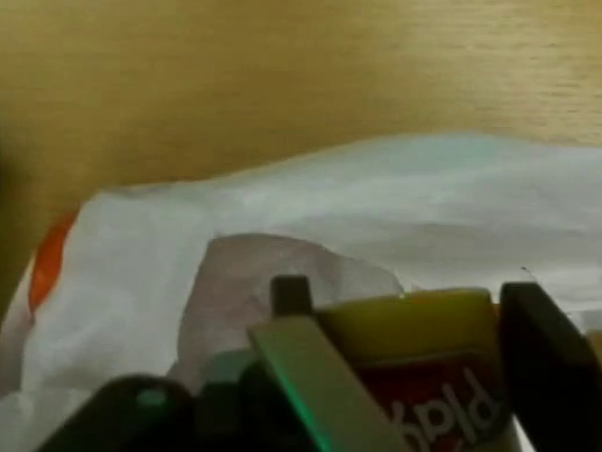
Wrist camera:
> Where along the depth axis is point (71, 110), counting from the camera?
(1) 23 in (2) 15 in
(2)
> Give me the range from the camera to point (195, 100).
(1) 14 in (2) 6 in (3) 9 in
(1)
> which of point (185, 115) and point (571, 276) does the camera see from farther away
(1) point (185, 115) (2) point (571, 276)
(1)
